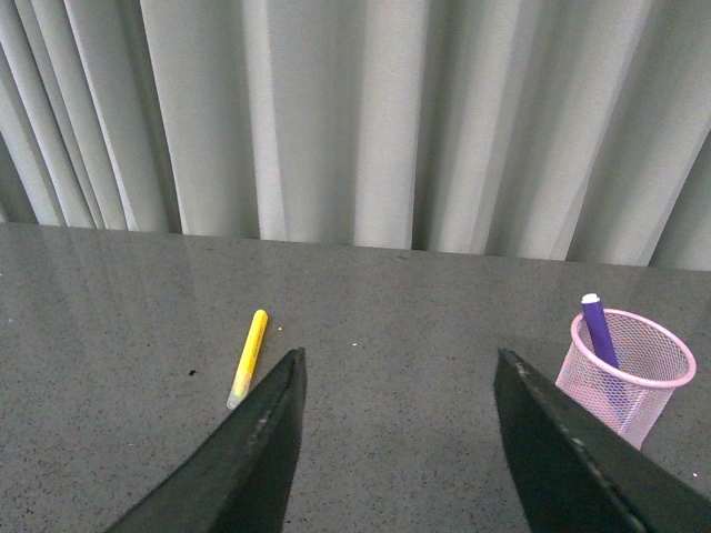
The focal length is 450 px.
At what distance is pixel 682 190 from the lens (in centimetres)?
62.4

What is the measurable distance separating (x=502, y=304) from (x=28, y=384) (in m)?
0.519

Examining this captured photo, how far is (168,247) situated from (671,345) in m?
0.612

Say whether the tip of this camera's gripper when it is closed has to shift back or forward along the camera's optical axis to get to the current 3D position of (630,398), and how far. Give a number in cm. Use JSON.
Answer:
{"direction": "forward", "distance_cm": 22.5}

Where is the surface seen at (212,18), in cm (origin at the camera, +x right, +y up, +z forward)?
(-17.3, 30.9, 53.3)

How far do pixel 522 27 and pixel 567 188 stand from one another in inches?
8.63

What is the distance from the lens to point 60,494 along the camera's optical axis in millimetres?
322

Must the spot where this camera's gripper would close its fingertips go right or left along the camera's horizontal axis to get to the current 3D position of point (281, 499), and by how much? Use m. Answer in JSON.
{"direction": "left", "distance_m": 0.023}

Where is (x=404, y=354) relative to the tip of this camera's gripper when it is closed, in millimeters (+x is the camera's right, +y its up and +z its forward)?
(43, -65, 368)

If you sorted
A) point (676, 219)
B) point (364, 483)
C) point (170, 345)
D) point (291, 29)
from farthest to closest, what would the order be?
point (676, 219)
point (291, 29)
point (170, 345)
point (364, 483)

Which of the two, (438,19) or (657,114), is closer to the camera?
(438,19)

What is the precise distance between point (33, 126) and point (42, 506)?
1.628 ft

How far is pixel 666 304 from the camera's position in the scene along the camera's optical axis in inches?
22.71

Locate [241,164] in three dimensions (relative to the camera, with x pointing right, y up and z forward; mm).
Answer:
(-168, 160, 654)

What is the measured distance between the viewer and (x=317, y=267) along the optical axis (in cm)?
61.6

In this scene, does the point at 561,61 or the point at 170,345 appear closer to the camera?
the point at 170,345

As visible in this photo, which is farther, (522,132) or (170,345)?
(522,132)

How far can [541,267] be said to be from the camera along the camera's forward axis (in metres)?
0.646

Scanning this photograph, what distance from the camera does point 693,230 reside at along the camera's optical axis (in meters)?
0.648

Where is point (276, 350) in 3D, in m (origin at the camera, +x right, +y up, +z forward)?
(-0.083, -0.081, 0.466)

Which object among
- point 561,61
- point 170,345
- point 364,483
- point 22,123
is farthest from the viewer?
point 22,123

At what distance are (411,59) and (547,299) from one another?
1.127 ft

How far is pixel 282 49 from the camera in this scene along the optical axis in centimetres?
52.0

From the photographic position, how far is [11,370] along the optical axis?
428 millimetres

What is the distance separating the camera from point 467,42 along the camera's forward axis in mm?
532

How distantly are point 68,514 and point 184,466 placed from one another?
332mm

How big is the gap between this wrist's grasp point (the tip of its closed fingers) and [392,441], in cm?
30.2
